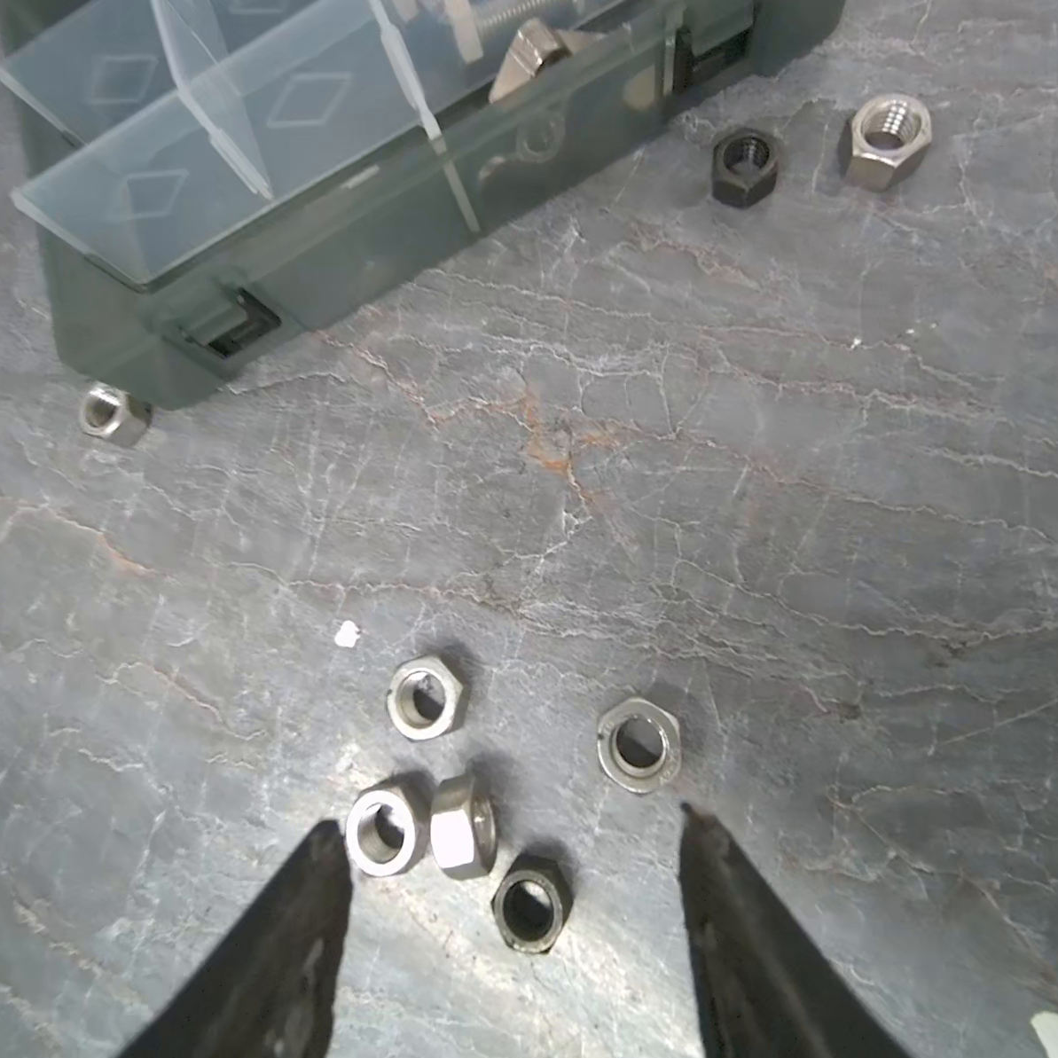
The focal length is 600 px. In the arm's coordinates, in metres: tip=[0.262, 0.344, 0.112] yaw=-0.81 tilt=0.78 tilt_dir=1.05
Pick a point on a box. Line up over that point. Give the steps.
Box: at (374, 249)
Where the gripper would land: (590, 772)
Gap right in the image ≈ -0.064 m
Gap up in the image ≈ 0.165 m
Image right, in the arm's axes = (cos(yaw), sin(yaw)) = (cos(-0.81), sin(-0.81)) = (0.689, -0.724)
Image up, in the arm's axes = (-sin(yaw), cos(yaw)) = (0.724, 0.689)
Move = gap right × image right + gap up × image up = -0.064 × (0.689, -0.724) + 0.165 × (0.724, 0.689) = (0.075, 0.160) m
New position = tip + move = (0.262, 0.344) + (0.075, 0.160) = (0.337, 0.504) m
Distance to move = √(0.075² + 0.160²) = 0.177 m
Lined up before the move (within 0.02 m)? 0.177 ≥ 0.02, so no
